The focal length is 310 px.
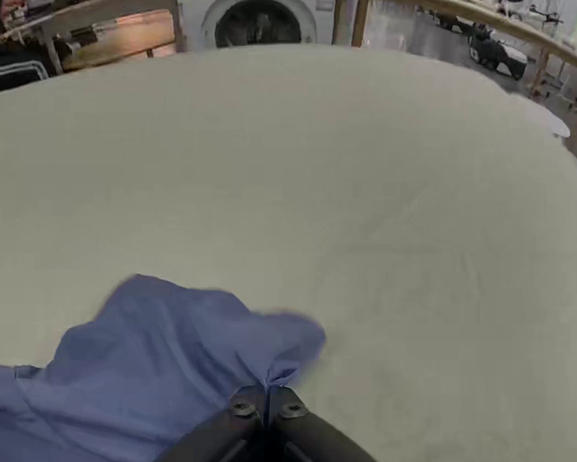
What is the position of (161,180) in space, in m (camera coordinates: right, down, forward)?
(-0.144, -0.059, 0.336)

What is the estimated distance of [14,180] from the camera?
34.1 cm

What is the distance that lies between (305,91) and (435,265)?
0.376m

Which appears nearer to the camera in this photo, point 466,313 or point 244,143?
point 466,313

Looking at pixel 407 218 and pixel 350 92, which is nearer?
pixel 407 218

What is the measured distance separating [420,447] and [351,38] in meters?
1.424

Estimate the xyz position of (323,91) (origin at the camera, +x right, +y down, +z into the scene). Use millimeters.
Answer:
(64, -243, 516)

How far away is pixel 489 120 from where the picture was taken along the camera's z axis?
51.1cm

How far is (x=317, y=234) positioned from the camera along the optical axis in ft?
0.953

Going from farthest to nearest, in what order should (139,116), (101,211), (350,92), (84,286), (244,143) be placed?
(350,92)
(139,116)
(244,143)
(101,211)
(84,286)

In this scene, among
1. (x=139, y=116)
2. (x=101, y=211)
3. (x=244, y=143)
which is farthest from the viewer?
(x=139, y=116)

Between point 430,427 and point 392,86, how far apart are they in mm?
575

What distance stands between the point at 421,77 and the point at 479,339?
1.998 feet

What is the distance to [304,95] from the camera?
19.53 inches

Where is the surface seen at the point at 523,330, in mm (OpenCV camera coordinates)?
(218, 85, 229)

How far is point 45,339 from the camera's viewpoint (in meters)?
0.201

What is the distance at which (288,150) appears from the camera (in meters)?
0.381

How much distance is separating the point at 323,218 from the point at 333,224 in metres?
0.012

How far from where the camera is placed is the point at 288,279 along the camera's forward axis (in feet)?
0.841

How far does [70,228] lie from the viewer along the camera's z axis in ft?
0.929

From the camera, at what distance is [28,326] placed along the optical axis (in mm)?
206

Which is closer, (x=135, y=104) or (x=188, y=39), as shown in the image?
(x=135, y=104)

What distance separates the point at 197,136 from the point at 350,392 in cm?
35.5
